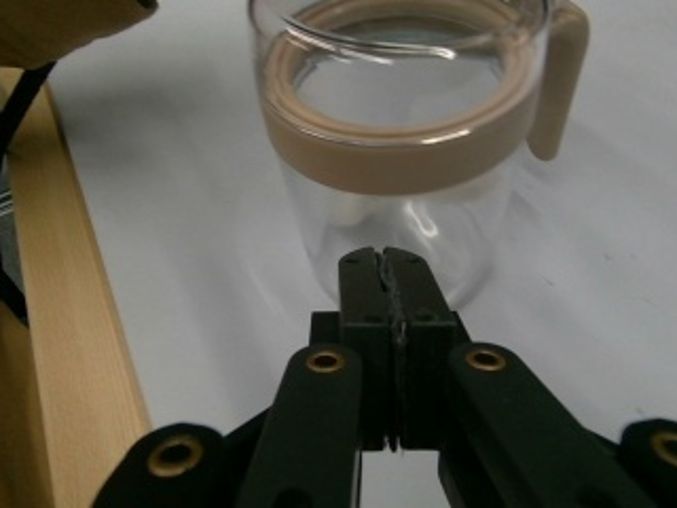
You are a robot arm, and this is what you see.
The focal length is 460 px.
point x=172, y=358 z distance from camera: 18.4 centimetres
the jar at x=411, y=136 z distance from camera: 10.6 centimetres
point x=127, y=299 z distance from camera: 20.3 centimetres
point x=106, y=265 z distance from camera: 21.5 centimetres
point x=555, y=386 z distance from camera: 16.0 centimetres
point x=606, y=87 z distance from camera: 24.6 centimetres
